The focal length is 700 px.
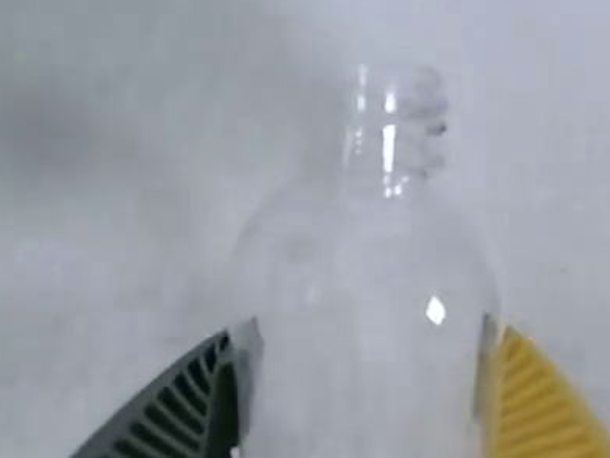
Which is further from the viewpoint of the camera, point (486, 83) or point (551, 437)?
point (486, 83)

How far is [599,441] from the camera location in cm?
9.9

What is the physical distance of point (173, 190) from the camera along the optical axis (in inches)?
6.92

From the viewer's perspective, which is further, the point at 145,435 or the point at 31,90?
the point at 31,90

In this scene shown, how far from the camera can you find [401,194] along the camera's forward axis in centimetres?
17.1

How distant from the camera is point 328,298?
16.1 cm

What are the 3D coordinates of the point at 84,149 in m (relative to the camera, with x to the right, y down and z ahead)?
(-0.053, -0.019, 0.173)

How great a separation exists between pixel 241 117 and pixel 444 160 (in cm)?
5.4

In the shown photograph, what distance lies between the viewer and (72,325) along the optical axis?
0.564 ft

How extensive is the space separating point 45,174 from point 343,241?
0.241ft

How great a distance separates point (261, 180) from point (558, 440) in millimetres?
101

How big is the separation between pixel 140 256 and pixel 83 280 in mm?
14

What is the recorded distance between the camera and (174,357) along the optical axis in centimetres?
17.4

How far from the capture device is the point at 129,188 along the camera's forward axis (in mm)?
175

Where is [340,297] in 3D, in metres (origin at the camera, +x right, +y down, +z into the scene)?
(0.008, 0.016, 0.161)

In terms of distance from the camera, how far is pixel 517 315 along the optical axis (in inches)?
7.32

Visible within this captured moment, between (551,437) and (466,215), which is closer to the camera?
(551,437)
